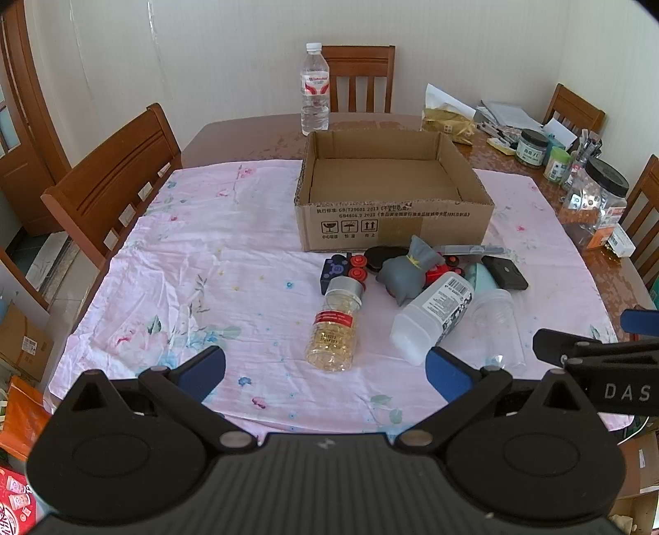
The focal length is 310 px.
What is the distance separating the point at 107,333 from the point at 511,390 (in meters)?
0.42

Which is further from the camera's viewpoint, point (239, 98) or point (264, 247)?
point (239, 98)

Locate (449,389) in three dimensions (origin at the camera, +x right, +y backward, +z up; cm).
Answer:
(5.1, -11.2, -4.6)

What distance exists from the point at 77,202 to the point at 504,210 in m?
0.77

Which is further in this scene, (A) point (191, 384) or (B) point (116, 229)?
(B) point (116, 229)

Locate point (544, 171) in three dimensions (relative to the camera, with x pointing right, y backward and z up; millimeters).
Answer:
(528, -571, 252)

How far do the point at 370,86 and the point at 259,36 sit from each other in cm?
56.7

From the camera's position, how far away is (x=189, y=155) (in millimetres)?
638

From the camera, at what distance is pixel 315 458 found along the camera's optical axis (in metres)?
0.05

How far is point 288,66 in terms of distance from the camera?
117.1 centimetres

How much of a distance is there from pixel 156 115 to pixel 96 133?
131.3 centimetres

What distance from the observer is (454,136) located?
626 millimetres

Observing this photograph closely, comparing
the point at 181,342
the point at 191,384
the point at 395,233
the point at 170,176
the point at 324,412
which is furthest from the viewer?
the point at 170,176

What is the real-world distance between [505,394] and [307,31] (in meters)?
1.48

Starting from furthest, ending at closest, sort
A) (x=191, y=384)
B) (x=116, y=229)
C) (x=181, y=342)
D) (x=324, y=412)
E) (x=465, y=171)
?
(x=116, y=229)
(x=465, y=171)
(x=181, y=342)
(x=324, y=412)
(x=191, y=384)

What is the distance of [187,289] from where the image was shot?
364 mm

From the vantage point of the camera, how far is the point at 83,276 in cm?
144.6

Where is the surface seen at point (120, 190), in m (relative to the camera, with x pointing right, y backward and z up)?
(-0.439, -0.532, 0.183)

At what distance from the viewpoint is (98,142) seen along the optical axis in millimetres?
1364

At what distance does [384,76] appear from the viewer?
1151 millimetres

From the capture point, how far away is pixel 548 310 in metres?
0.33

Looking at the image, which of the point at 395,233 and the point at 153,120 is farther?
the point at 153,120

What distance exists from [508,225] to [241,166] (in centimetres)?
50.3
